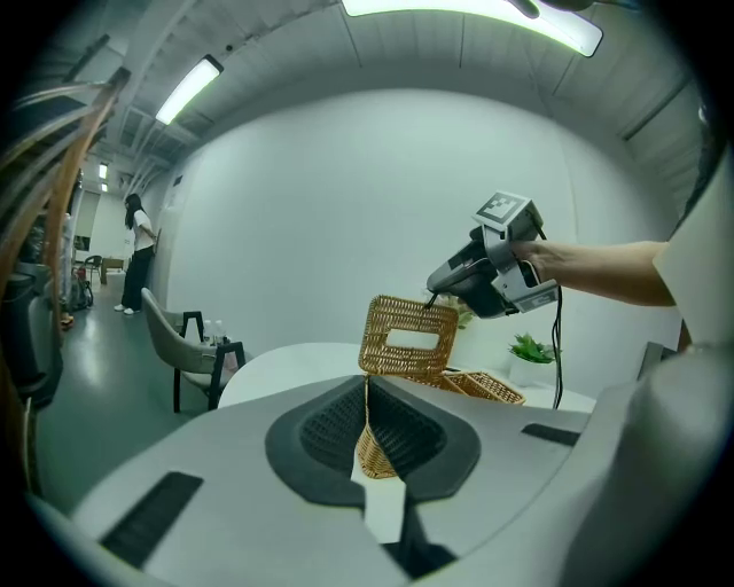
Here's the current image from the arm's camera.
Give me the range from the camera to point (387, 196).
The camera is 71.9 centimetres from point (387, 196).

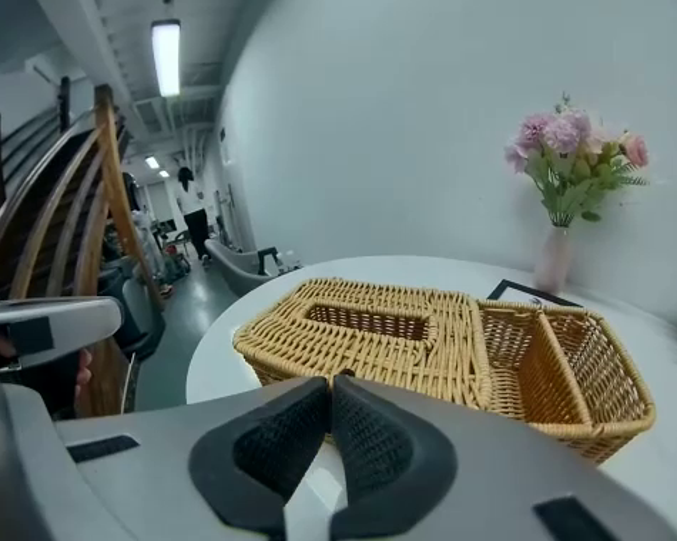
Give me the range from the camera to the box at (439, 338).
The camera is 15.3 centimetres from the box at (439, 338).

